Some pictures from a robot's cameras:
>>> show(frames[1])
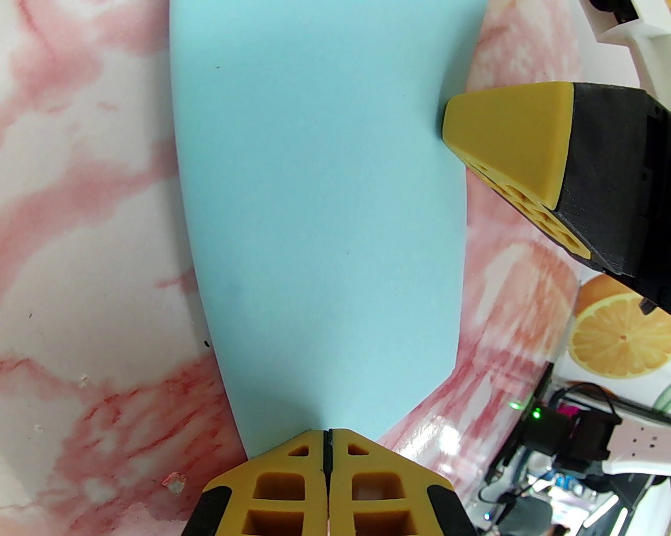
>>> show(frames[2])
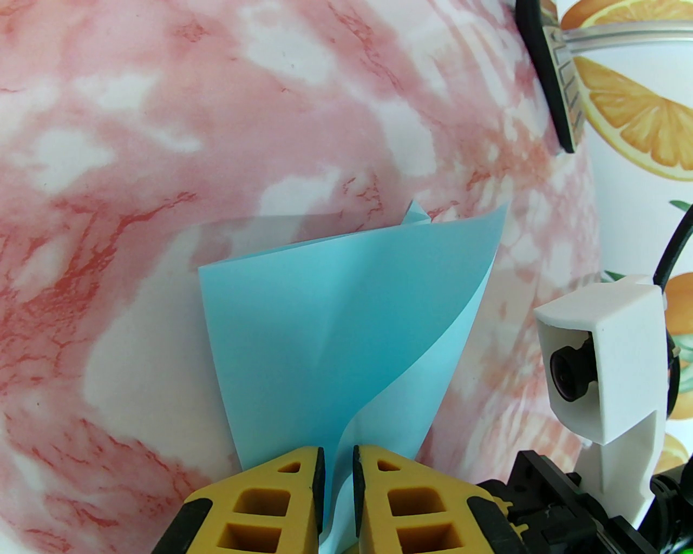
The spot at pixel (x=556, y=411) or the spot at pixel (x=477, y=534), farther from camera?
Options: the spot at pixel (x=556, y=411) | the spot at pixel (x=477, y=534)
the spot at pixel (x=556, y=411)
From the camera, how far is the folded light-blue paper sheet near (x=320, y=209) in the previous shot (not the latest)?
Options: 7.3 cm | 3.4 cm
7.3 cm
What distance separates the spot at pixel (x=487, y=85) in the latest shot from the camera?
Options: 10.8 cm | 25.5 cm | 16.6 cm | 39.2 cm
16.6 cm
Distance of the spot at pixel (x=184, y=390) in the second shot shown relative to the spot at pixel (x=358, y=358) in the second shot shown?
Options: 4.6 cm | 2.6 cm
4.6 cm
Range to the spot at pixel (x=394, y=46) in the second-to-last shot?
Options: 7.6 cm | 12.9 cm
7.6 cm
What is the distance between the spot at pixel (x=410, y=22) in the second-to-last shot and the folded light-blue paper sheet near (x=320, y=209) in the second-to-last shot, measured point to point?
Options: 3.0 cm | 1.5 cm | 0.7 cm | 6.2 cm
6.2 cm
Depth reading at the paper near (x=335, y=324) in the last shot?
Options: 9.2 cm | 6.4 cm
9.2 cm
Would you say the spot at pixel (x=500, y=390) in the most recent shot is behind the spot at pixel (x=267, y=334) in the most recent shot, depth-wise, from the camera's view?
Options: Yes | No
Yes
